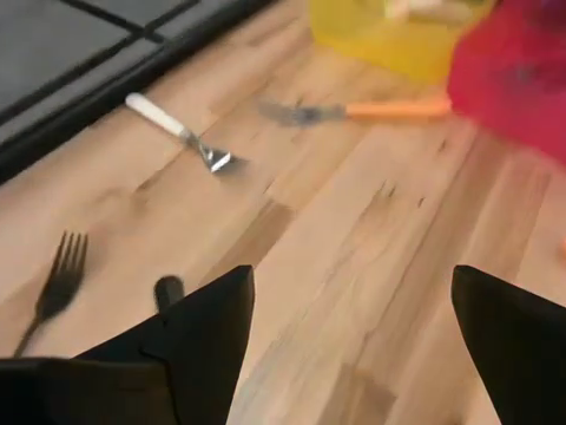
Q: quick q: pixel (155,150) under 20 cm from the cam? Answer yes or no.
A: No
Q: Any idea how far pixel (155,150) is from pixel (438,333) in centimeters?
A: 28.9
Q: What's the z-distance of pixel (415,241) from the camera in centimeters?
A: 30.2
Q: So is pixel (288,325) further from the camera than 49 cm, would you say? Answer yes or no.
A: No
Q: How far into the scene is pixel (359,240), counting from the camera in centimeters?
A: 30.4
